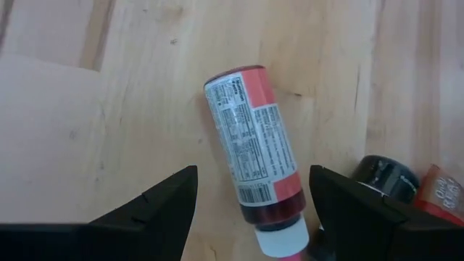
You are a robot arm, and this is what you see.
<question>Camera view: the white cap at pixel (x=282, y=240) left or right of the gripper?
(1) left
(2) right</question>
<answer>(2)</answer>
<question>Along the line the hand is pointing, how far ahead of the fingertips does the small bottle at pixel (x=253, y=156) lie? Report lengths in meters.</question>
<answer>0.005 m.</answer>
